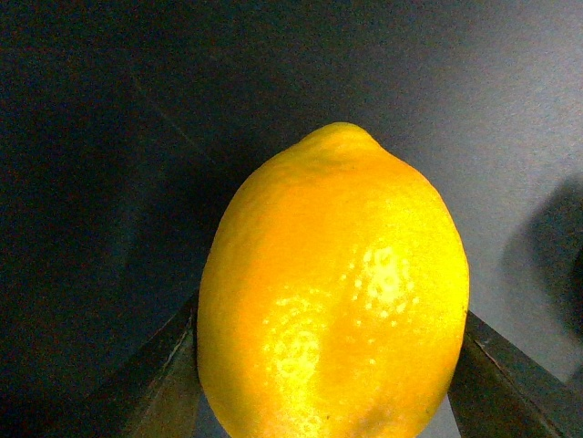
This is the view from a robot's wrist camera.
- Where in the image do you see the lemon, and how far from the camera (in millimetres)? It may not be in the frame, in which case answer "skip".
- (332, 293), 64 millimeters
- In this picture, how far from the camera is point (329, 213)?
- 66 millimeters
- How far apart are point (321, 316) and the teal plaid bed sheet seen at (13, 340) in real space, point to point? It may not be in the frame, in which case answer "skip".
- skip
